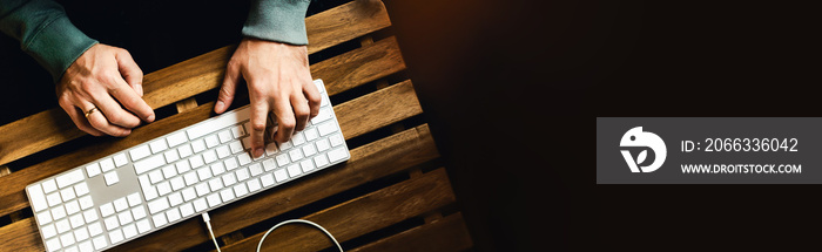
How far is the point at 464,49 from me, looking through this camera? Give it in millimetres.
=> 1213 millimetres
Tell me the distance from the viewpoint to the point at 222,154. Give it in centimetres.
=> 86.5 centimetres
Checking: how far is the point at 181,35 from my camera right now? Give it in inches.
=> 43.0 inches
